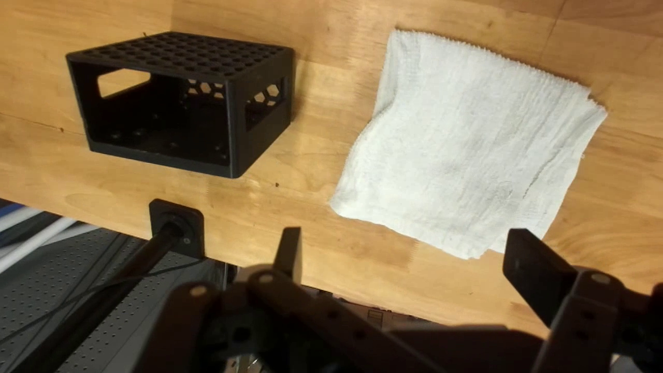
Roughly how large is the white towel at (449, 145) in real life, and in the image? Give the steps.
Physical size ≈ 20.5 cm
Edges: (372, 118), (567, 188)
Size in the image = √((567 - 372)² + (188 - 118)²) = 207 px
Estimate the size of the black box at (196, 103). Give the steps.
Physical size ≈ 18.5 cm
Edges: (74, 87), (291, 116)
Size in the image = √((291 - 74)² + (116 - 87)²) = 219 px
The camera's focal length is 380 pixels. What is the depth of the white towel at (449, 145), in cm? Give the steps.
Depth = focal length × physical size / size in the image = 380 × 20.5 / 207 = 37.6 cm
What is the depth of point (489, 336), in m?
0.088
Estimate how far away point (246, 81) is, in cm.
28.2
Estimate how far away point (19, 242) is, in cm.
105.4
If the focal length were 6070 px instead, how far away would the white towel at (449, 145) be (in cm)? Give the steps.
Depth = focal length × physical size / size in the image = 6070 × 20.5 / 207 = 601.1 cm
